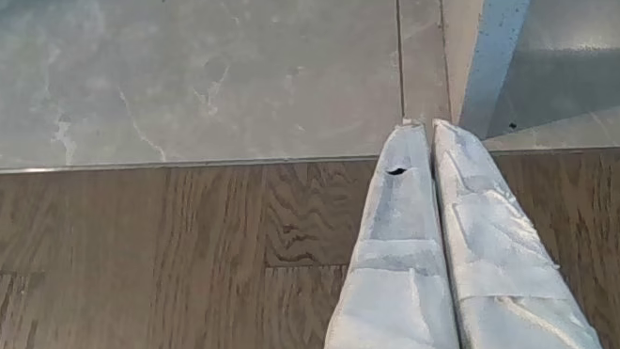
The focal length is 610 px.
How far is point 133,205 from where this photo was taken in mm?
774

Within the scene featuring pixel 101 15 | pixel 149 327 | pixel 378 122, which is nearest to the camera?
pixel 149 327

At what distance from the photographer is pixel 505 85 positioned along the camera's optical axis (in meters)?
0.780

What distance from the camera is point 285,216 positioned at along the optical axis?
74.6cm

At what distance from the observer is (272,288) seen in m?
0.714

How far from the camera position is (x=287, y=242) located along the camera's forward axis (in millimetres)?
734

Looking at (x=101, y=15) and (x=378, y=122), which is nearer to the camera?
(x=378, y=122)

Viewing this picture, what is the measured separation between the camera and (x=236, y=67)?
838 millimetres

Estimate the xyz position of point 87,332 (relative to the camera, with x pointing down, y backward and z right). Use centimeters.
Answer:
(17.9, -71.8, -24.9)

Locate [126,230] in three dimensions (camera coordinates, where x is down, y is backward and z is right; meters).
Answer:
(0.067, -0.761, -0.219)

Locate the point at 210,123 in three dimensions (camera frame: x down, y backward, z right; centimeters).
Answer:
(-6.5, -80.7, -12.7)

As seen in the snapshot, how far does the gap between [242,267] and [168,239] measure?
0.098m

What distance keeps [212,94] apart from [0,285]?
1.112ft

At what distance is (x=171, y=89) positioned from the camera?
2.737 ft

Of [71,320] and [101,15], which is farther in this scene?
[101,15]

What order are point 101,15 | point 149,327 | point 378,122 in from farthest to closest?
point 101,15 > point 378,122 > point 149,327

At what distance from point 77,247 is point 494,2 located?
55.4 cm

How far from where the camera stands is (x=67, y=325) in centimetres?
72.6

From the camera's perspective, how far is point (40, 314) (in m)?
0.734

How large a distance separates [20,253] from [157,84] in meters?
0.267

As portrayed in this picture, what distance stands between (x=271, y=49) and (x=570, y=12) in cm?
41.6

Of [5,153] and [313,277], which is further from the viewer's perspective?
[5,153]

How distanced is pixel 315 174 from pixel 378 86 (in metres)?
0.148
